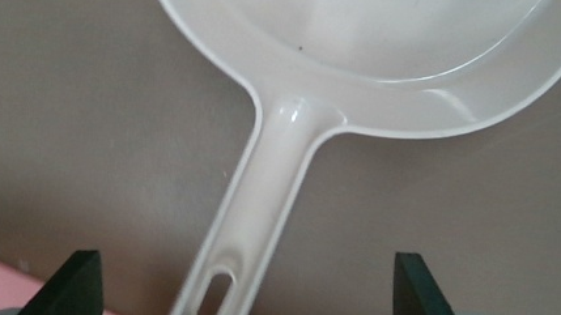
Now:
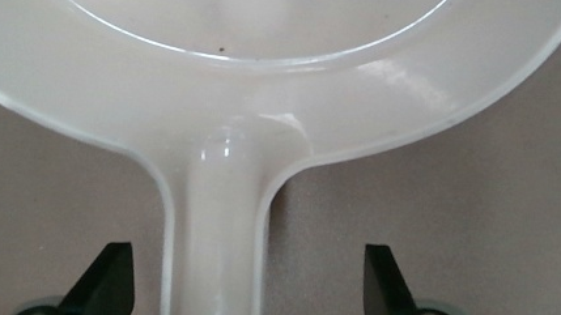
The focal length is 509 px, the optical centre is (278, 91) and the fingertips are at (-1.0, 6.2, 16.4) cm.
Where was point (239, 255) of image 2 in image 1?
[283, 175]
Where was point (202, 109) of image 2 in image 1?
[283, 82]
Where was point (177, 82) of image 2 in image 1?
[271, 61]
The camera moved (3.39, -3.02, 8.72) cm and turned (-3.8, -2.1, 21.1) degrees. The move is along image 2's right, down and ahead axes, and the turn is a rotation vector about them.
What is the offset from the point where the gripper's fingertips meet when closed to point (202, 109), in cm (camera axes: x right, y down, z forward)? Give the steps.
Match in image 1: (283, 82)
Lens distortion: small
Without the rotation = (283, 82) rotated by (3.8, 2.1, -21.1) degrees = (292, 44)
Parallax in x = 292 - 202 = 90 px
Pixels from centre = 292 - 278 = 14 px
Depth = (focal length × move right - pixels from centre × move ahead) / parallax = (509 × 3.39 - 14 × 8.72) / 90 = (1725.51 - 122.08) / 90 = 1603.43 / 90 = 17.8 cm
Right of the camera = (x - centre x) × depth / focal length = (202 - 278) × 17.8 / 509 = -2.7 cm
Down from the camera = (y - centre y) × depth / focal length = (109 - 91) × 17.8 / 509 = 0.6 cm
From the fingertips = (right, down, depth) - fingertips = (-2.7, 0.6, 17.8) - (-1.0, 6.2, 16.4) = (-1.7, -5.6, 1.4) cm
Between the fingers? no
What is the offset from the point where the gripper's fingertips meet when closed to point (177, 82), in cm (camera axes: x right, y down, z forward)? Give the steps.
Match in image 1: (271, 61)
Lens distortion: small
Without the rotation = (271, 61) rotated by (3.8, 2.1, -21.1) degrees = (273, 29)
Parallax in x = 273 - 177 = 96 px
Pixels from centre = 273 - 278 = -5 px
Depth = (focal length × move right - pixels from centre × move ahead) / parallax = (509 × 3.39 - (-5) × 8.72) / 96 = (1725.51 - (-43.6)) / 96 = 1769.11 / 96 = 18.4 cm
Right of the camera = (x - centre x) × depth / focal length = (177 - 278) × 18.4 / 509 = -3.7 cm
Down from the camera = (y - centre y) × depth / focal length = (82 - 91) × 18.4 / 509 = -0.3 cm
From the fingertips = (right, down, depth) - fingertips = (-3.7, -0.3, 18.4) - (-1.0, 6.2, 16.4) = (-2.7, -6.5, 2.0) cm
Between the fingers? no
